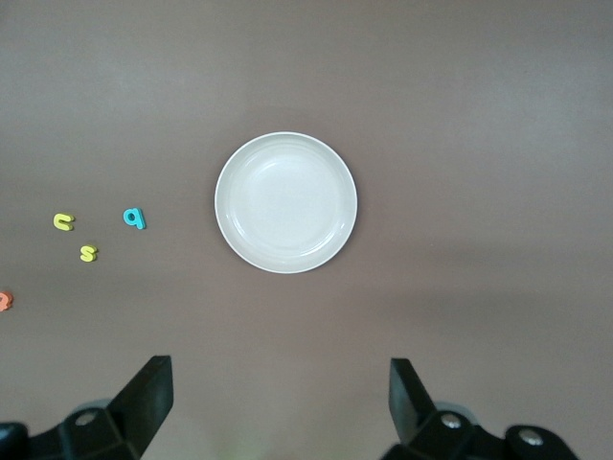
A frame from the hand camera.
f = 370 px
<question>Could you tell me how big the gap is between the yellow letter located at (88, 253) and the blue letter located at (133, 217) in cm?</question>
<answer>6.6</answer>
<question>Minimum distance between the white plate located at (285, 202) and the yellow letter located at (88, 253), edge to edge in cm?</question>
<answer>19.7</answer>
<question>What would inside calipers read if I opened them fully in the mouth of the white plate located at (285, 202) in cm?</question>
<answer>18.8</answer>
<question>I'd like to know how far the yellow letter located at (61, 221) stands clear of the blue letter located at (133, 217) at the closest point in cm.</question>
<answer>7.5</answer>
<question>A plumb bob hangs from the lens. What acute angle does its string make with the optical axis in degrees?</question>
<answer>12</answer>
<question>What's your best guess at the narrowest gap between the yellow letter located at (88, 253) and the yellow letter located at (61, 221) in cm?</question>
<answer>3.0</answer>
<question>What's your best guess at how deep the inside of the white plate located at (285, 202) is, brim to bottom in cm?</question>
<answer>1.5</answer>
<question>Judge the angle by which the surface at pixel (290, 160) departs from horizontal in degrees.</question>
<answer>6</answer>
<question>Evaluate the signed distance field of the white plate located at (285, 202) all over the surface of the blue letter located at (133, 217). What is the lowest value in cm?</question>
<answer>11.4</answer>
